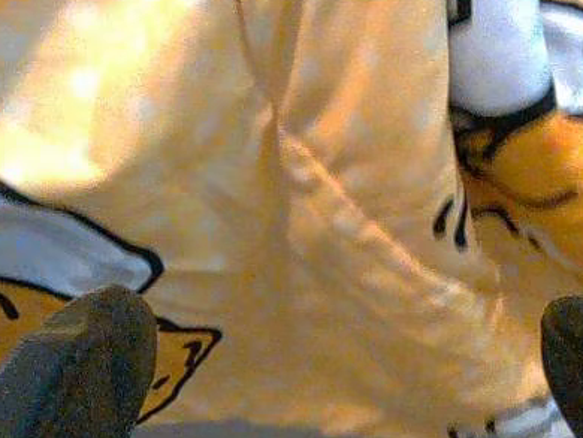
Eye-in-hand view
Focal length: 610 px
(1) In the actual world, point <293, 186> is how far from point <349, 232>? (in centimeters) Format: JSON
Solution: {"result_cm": 3.6}
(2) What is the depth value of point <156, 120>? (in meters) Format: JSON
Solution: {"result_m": 0.206}
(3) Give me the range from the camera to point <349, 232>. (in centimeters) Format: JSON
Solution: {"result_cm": 27.1}
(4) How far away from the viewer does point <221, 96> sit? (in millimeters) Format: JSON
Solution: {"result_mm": 206}
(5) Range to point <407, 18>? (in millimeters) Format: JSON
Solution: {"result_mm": 227}
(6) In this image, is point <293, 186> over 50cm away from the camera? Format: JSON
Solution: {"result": false}
